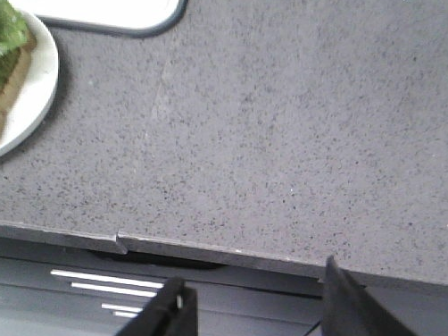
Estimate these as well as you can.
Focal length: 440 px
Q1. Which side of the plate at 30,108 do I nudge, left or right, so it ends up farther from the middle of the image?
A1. right

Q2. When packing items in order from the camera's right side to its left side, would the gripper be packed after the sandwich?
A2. no

